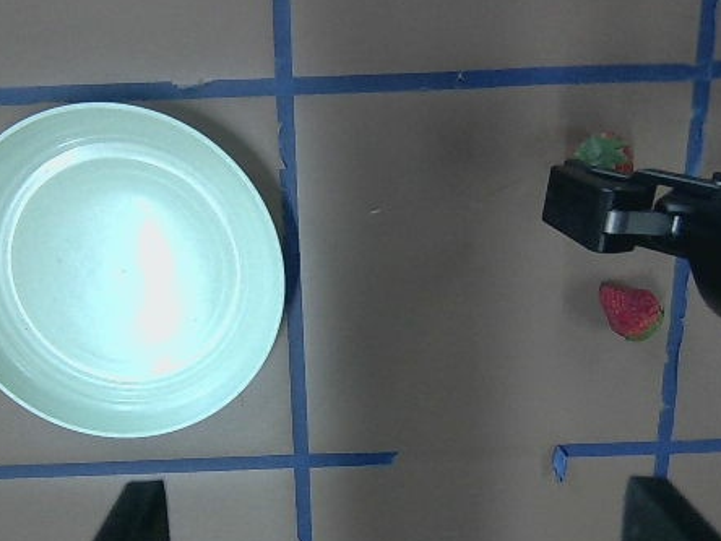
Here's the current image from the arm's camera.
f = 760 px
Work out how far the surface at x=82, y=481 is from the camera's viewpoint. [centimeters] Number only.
49.3
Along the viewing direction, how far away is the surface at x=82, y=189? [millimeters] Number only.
443
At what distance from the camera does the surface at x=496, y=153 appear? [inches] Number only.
17.9
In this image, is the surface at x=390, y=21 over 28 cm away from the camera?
yes
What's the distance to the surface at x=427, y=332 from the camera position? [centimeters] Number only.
47.8
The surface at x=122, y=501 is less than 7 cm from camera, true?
no
